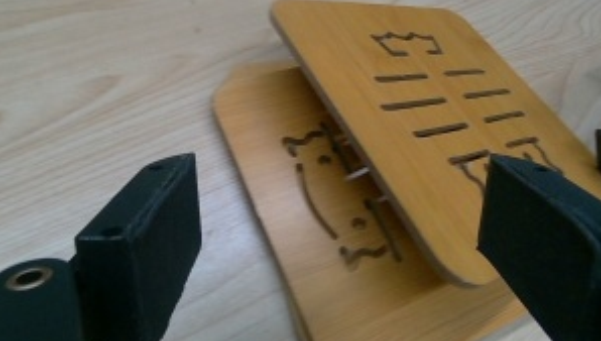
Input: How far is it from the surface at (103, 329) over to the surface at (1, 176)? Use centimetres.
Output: 12.9 cm.
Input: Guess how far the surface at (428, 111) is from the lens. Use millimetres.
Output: 180 mm.
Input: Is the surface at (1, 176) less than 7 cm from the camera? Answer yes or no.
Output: No.
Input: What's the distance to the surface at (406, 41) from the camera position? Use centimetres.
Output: 20.7 cm.
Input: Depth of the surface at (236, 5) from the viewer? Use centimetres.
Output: 23.8 cm.
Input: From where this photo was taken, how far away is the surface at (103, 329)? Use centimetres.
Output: 6.8 cm.
